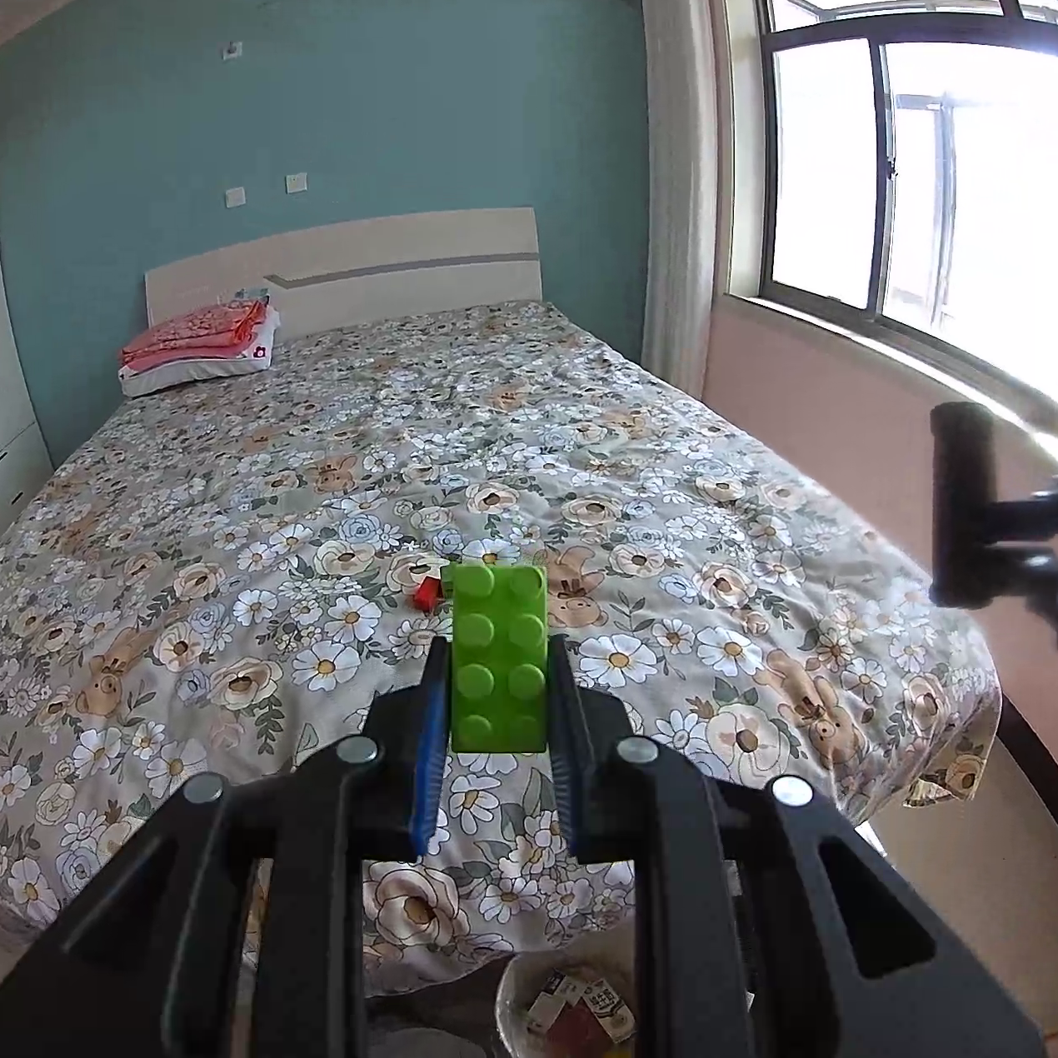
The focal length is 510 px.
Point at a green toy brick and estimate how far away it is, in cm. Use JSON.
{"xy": [499, 655], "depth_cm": 10.8}
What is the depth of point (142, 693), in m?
0.49
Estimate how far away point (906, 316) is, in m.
1.19
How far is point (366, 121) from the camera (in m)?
1.63
